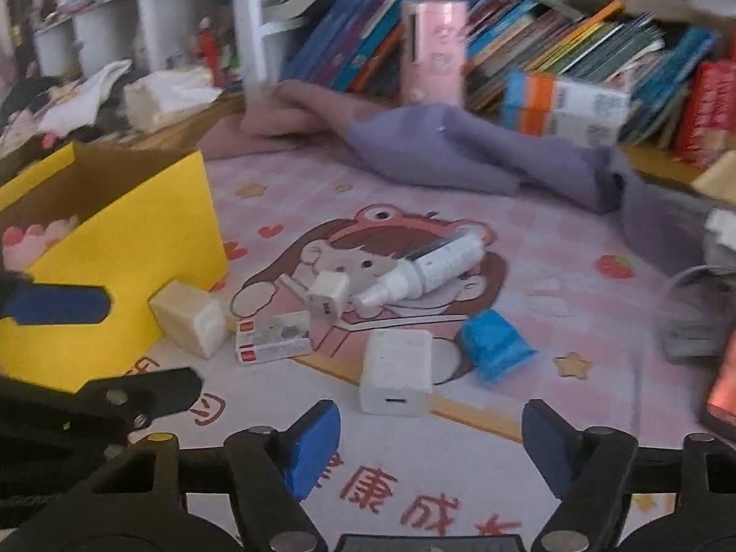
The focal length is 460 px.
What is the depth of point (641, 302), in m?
0.361
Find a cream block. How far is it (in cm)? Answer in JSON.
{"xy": [191, 318], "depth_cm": 28.4}
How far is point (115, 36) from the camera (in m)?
0.938
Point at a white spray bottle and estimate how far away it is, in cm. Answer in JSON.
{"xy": [426, 268], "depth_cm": 34.7}
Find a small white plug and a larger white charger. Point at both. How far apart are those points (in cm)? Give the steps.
Small white plug: at (327, 293), depth ≈ 32.6 cm
Larger white charger: at (396, 373), depth ≈ 27.3 cm
Offset across the image ≈ 7.3 cm
Depth offset = 32.6 - 27.3 = 5.3 cm
Distance = √(offset across the image² + depth offset²) = √(7.3² + 5.3²) = 9.0 cm
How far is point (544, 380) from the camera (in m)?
0.300
